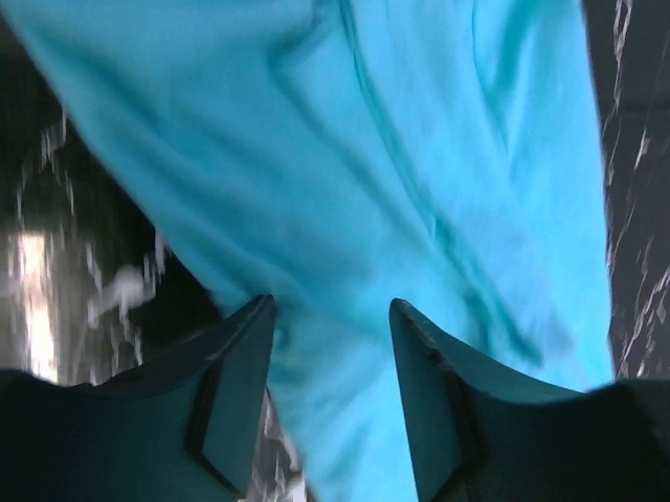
closer to camera: the point at [501, 369] or the point at [244, 114]? Return JSON. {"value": "point at [501, 369]"}
The point at [534, 338] and the point at [534, 312]: distance in centimetres? Return JSON. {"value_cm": 1.4}
For this image, determine the depth of the point at [64, 439]. Report lengths in centimetres. Return JSON. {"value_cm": 4.0}
If I'm looking through this camera, how far away is the point at [554, 33] in centimetres? Return JSON. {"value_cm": 16.7}
I want to know how far the point at [534, 312] is from the camera. Report lengths in centimetres. Return JSON. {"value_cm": 19.8}
